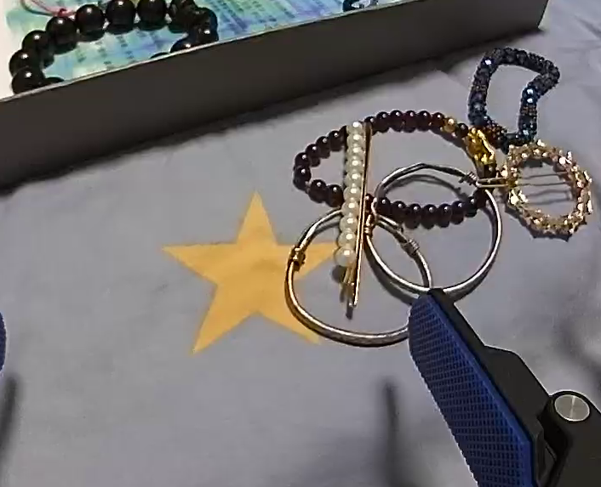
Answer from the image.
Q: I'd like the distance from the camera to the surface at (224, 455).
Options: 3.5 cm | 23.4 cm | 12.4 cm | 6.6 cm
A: 12.4 cm
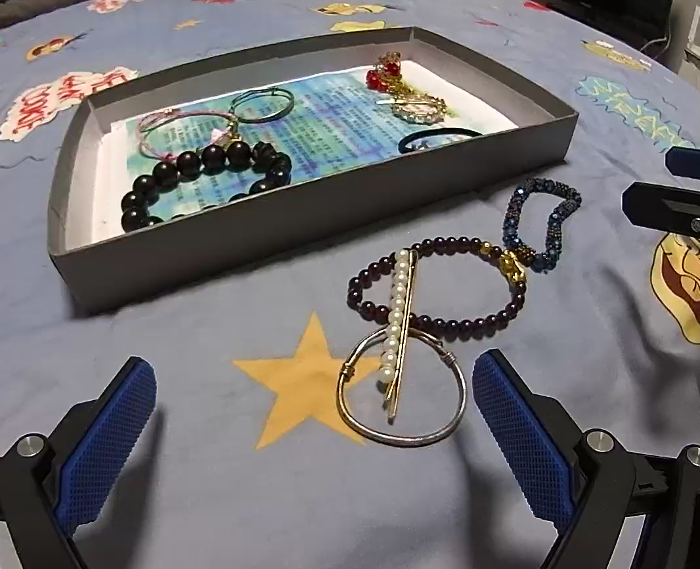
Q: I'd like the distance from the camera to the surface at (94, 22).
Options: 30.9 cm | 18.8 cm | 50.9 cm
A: 50.9 cm
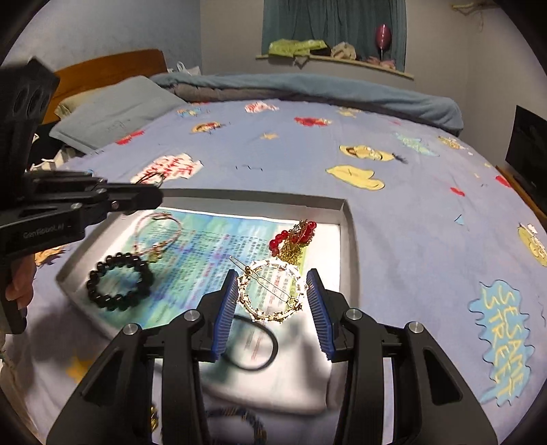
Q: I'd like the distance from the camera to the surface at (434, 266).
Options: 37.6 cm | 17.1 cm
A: 17.1 cm
